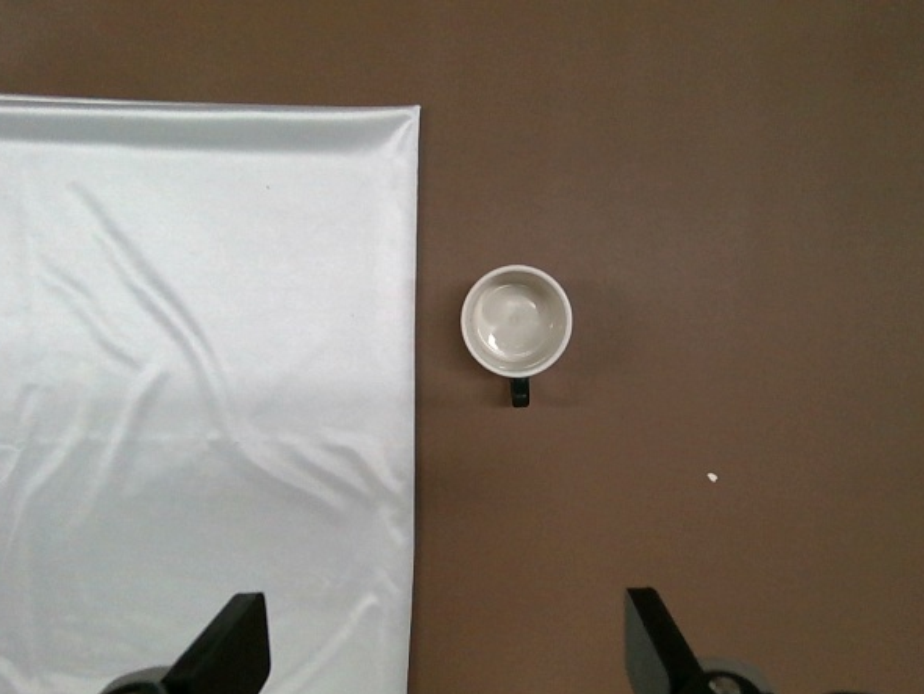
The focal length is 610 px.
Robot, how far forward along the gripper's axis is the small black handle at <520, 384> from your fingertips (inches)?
approx. 15.7 in
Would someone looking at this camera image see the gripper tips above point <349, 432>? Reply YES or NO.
NO
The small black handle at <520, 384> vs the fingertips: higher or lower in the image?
higher
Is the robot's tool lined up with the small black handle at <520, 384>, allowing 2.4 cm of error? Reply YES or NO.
NO
